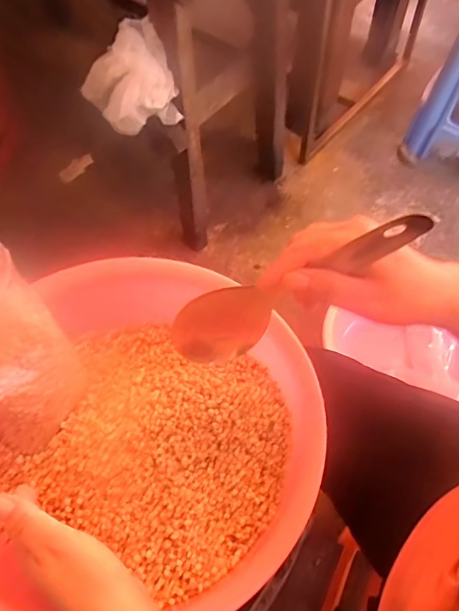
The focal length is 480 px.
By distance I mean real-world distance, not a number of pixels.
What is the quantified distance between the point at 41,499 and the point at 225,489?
0.514ft

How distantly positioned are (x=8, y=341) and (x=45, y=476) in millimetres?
126

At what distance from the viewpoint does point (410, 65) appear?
1517mm

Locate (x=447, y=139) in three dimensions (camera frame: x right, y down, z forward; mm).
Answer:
(559, -403, 1242)

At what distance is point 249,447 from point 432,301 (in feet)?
0.658

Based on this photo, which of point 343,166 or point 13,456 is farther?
point 343,166

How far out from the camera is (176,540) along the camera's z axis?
0.372m

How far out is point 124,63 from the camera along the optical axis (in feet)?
2.537

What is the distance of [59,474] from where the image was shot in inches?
15.86

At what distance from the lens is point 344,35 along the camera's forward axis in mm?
1331

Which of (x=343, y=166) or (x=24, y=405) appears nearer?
(x=24, y=405)

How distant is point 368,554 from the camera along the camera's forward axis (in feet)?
1.593

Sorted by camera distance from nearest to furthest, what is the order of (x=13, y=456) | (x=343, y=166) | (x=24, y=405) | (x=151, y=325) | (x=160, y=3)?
(x=24, y=405), (x=13, y=456), (x=151, y=325), (x=160, y=3), (x=343, y=166)

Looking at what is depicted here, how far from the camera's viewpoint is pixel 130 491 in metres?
0.378

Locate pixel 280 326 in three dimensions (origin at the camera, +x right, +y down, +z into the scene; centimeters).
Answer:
(4.8, 2.5, 43.2)

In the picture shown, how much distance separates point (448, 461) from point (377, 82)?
1352 millimetres

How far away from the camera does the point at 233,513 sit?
1.284 ft

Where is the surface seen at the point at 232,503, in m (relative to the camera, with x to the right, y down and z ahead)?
(0.004, 0.174, 0.395)

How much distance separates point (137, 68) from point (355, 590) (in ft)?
2.911

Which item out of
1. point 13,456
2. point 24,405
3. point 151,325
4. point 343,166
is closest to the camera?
point 24,405

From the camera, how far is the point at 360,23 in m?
2.018

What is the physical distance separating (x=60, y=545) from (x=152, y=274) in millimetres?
252

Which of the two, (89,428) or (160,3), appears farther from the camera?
(160,3)
